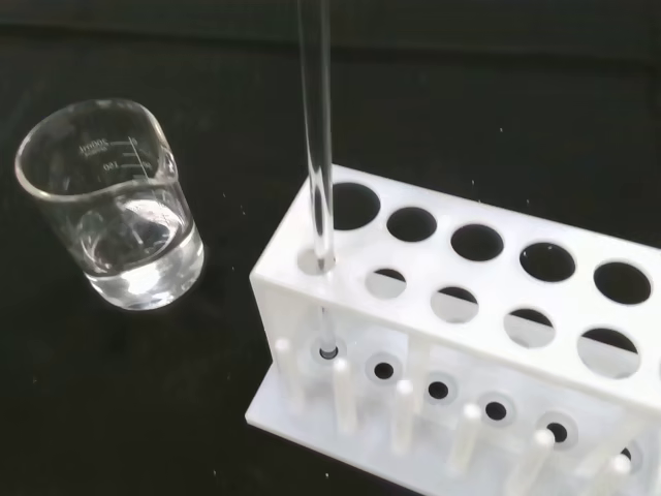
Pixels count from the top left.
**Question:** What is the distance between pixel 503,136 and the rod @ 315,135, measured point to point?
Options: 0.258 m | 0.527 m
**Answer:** 0.258 m

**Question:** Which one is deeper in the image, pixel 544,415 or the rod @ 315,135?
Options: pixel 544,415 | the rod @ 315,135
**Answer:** pixel 544,415

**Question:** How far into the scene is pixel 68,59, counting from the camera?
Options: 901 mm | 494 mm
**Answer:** 494 mm

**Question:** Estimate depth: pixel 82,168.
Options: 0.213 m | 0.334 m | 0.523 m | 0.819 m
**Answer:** 0.334 m

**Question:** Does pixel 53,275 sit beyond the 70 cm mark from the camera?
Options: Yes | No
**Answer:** No

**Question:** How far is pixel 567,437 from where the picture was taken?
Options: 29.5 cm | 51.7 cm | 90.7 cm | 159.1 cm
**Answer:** 29.5 cm

